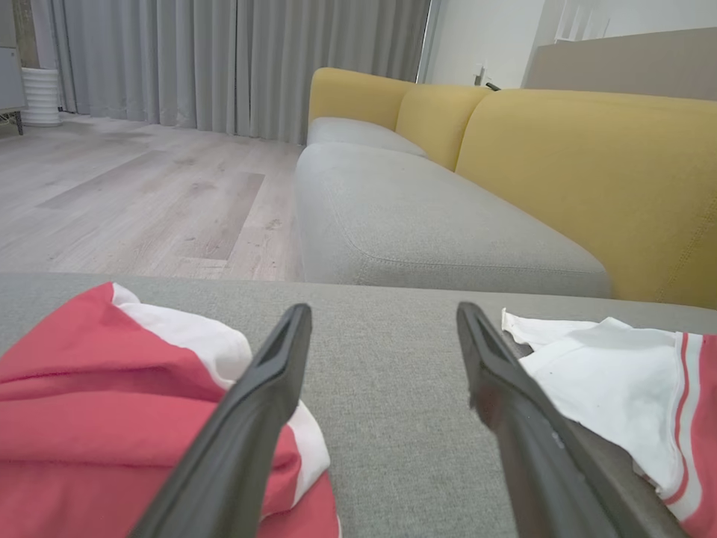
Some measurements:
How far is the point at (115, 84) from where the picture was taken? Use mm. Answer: 3096 mm
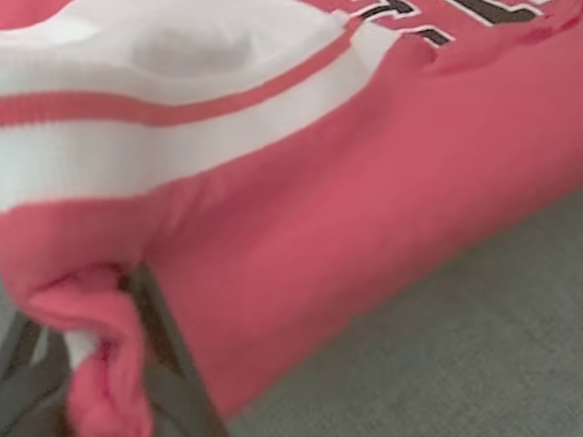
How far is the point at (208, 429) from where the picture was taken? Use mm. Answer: 73 mm
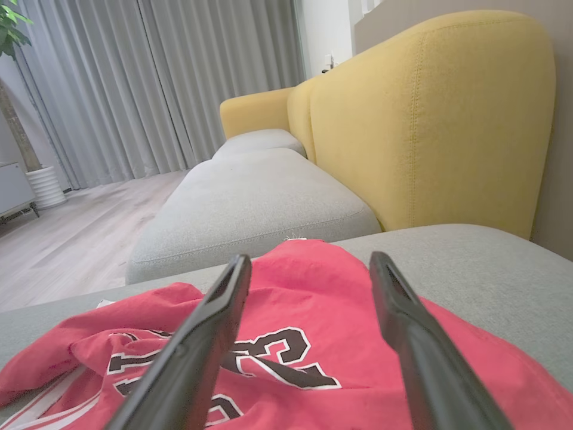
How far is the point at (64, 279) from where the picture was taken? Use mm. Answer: 1359 mm
